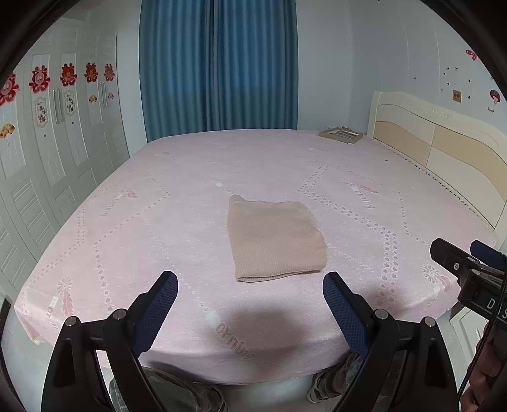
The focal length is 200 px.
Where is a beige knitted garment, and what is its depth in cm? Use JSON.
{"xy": [277, 241], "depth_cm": 39.7}
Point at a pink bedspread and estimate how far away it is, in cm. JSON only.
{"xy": [157, 215], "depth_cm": 58.9}
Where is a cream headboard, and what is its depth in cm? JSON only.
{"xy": [395, 122], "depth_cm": 123.9}
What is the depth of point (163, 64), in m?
1.554
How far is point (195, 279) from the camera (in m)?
0.391
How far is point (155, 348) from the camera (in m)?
0.263
